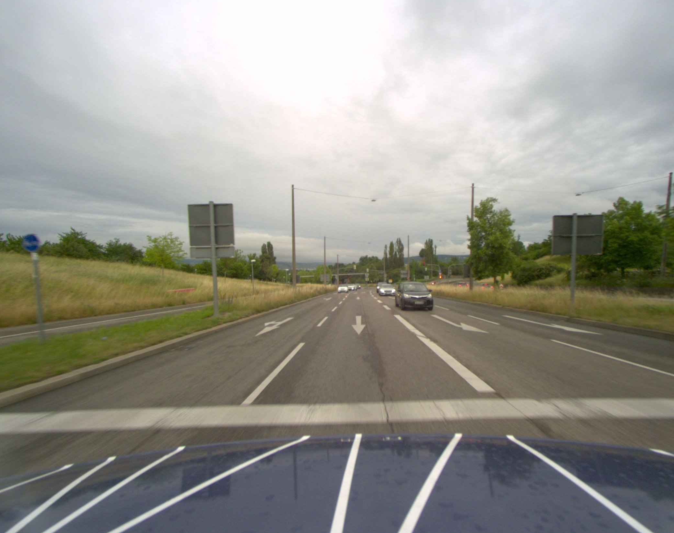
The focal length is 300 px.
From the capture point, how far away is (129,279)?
24.4m

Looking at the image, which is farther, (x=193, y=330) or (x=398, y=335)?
(x=193, y=330)

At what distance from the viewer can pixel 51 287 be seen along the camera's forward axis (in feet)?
53.7

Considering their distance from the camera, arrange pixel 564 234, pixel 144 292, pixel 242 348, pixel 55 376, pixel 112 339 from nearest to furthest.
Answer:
1. pixel 55 376
2. pixel 242 348
3. pixel 112 339
4. pixel 564 234
5. pixel 144 292

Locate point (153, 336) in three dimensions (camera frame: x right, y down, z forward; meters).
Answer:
(-5.49, 2.13, 9.29)

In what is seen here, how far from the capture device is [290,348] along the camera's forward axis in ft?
25.1

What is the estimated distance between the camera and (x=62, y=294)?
16066mm

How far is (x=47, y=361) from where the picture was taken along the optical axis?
649cm

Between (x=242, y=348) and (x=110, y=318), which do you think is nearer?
(x=242, y=348)

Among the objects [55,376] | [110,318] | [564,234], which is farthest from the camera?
[110,318]

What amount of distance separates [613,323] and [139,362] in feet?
49.0

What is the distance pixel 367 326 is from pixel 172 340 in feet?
20.8

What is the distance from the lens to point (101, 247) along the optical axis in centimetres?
7181

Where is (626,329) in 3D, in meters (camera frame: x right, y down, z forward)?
(9.55, 2.06, 8.85)

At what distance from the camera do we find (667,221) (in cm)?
806

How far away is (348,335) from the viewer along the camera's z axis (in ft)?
29.9

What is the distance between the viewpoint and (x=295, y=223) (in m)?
32.3

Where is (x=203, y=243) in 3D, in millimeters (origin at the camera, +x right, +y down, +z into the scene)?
(-5698, -945, 13440)

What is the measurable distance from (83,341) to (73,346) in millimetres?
807

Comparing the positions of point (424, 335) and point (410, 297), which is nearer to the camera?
point (424, 335)

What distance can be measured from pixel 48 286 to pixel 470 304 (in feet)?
82.7

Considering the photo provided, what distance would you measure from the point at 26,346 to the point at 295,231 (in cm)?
2523

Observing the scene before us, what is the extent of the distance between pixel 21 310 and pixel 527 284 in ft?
202
